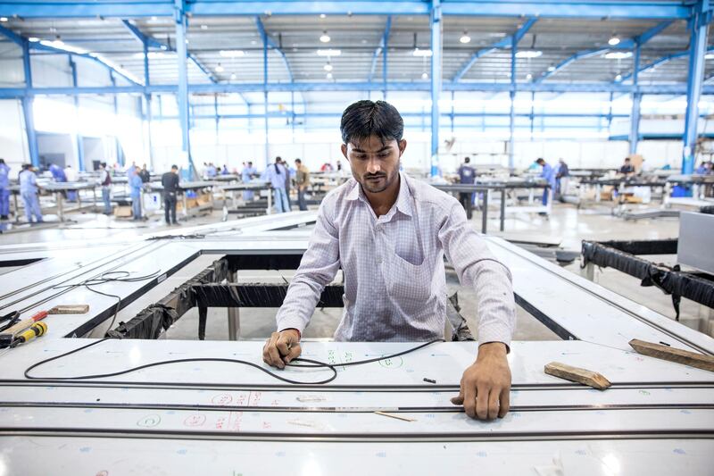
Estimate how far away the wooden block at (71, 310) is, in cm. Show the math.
Opposite edges: (48, 309), (89, 309)
True size ≈ 14.9 cm
Size in pixels = 89 - 48 = 41 px
Focal length ≈ 440 px
Distance from the camera = focal length · true size / size in pixels = 440 · 14.9 / 41 = 159.9 cm
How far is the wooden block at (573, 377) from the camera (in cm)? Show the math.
Opposite edges: (544, 365), (611, 384)
True size ≈ 16.8 cm
Size in pixels = √((611 - 544)² + (384 - 365)²) = 70 px
Distance from the camera = focal length · true size / size in pixels = 440 · 16.8 / 70 = 105.6 cm
